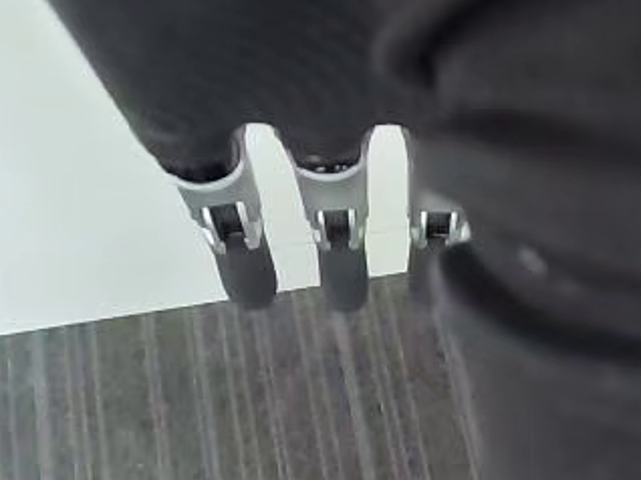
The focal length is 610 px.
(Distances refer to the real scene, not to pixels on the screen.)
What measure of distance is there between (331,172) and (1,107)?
33.5cm

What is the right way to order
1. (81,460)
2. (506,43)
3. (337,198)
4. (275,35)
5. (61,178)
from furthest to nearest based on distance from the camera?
(81,460), (61,178), (337,198), (275,35), (506,43)

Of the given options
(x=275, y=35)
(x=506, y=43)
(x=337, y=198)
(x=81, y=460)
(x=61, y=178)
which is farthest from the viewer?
(x=81, y=460)

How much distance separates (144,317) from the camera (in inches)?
25.14

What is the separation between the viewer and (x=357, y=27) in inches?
3.03

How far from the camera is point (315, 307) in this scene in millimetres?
622

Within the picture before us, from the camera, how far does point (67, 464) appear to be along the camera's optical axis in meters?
0.586

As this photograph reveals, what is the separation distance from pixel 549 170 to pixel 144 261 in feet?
1.774

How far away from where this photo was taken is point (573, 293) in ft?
0.188

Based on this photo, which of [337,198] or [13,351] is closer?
[337,198]

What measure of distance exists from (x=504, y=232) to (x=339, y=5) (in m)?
0.033

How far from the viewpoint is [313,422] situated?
57.6cm

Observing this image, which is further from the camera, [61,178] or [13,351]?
[13,351]

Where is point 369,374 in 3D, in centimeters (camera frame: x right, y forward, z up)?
(4.8, 58.8, -12.9)

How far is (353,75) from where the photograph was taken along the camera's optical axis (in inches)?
3.37

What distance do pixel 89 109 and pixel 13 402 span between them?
33.2cm

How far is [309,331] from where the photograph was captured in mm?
613

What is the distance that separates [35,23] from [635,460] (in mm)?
383

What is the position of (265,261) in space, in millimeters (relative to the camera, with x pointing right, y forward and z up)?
(-14, 169, -6)

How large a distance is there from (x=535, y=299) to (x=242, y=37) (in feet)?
0.163

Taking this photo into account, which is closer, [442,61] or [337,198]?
[442,61]

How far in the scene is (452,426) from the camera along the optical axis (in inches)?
22.06

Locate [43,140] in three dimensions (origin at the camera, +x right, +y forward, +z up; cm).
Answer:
(-16.9, 44.3, 5.8)
